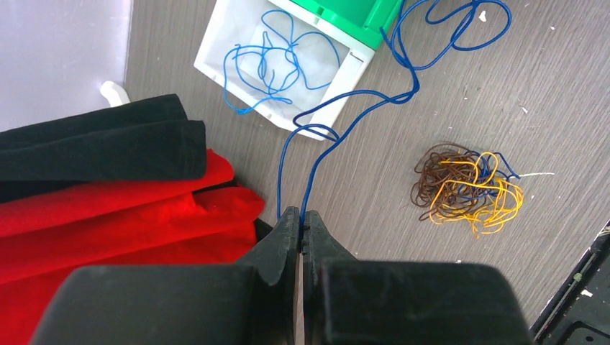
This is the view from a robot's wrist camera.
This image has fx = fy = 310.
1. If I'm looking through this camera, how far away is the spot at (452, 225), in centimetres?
37.3 centimetres.
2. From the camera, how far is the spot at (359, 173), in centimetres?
Around 40.8 centimetres.
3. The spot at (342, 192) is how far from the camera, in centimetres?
Looks like 42.3 centimetres.
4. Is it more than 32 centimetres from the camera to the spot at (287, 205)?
Yes.
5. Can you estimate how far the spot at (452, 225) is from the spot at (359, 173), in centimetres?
My estimate is 12.8 centimetres.
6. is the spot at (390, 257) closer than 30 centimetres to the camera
No.
